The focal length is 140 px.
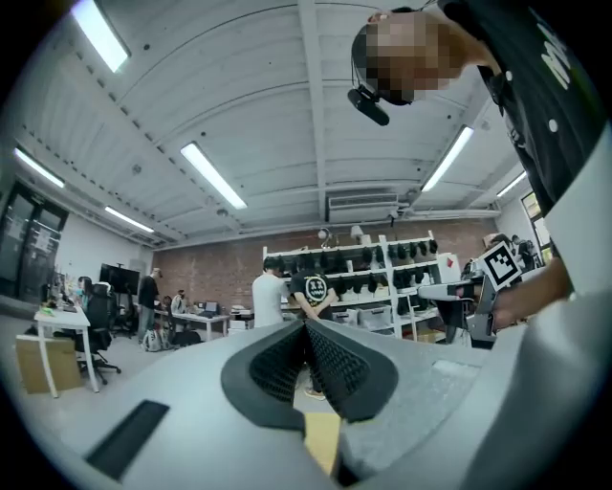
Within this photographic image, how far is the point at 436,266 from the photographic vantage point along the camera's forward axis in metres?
2.018

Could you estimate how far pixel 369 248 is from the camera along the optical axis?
2.299m

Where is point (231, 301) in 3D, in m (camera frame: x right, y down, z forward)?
(-1.616, 1.205, 2.910)

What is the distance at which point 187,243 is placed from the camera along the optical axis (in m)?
3.414

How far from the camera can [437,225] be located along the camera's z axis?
9.364ft

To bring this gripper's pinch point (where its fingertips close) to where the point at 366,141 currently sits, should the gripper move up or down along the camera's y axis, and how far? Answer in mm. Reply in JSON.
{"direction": "up", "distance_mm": 1443}

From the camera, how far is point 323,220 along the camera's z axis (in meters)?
3.170

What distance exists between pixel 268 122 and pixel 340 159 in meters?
1.095

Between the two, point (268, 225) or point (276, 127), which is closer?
point (276, 127)

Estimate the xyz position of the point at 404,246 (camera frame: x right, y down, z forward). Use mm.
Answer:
(1725, -23, 2229)

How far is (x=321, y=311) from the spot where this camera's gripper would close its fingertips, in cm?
157.0

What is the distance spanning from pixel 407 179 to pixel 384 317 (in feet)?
7.883

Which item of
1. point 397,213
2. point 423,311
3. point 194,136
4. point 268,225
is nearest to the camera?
point 194,136

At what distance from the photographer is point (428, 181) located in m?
1.613

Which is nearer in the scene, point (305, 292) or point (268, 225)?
point (305, 292)

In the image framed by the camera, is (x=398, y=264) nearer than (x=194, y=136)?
No

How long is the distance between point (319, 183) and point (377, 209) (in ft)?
4.199

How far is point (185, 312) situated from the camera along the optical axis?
8.386 feet

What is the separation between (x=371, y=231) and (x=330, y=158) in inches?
73.68

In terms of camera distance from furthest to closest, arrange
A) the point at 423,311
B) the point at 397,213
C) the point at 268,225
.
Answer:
the point at 268,225 → the point at 397,213 → the point at 423,311

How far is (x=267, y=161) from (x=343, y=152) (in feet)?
3.489

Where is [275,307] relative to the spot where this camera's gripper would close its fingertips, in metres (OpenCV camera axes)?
(-0.360, 0.680, 1.566)

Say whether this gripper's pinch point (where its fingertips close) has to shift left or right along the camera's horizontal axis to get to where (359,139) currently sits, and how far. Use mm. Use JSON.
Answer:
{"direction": "right", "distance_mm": 684}

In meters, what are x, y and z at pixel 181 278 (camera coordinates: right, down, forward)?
(-3.363, 0.852, 3.195)

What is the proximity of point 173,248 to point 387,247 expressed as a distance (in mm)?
5477

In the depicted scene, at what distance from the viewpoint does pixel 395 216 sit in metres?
2.488

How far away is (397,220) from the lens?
3009mm
